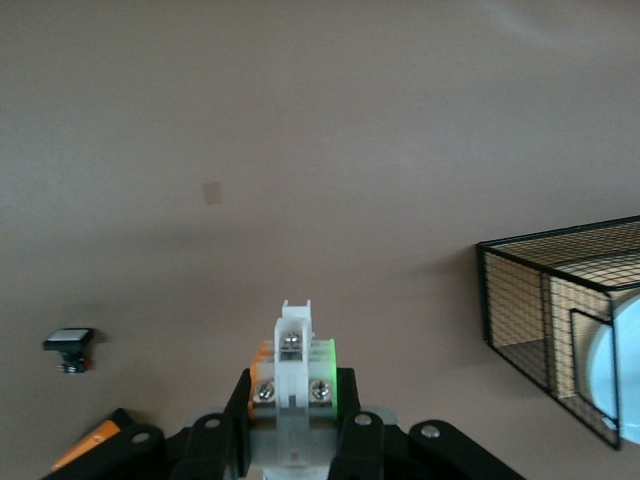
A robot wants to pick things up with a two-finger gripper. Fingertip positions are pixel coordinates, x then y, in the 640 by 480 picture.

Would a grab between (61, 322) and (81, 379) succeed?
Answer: Yes

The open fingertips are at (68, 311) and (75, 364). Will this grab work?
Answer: No

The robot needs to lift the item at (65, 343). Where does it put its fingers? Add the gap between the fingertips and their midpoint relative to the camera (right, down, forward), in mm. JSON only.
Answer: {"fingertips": [[39, 330], [100, 356]], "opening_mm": 89, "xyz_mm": [-354, 139, 538]}

